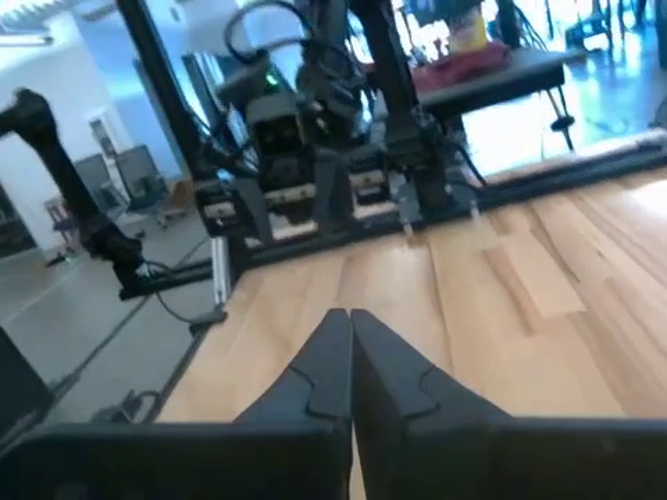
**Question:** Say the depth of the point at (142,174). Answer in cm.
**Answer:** 483.2

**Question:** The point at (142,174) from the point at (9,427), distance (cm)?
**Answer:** 326.0

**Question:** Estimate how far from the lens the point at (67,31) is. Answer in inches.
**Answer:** 175.7

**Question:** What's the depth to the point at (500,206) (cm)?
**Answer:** 73.4

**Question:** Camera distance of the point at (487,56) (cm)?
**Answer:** 105.6

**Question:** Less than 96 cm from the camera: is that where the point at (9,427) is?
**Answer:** no

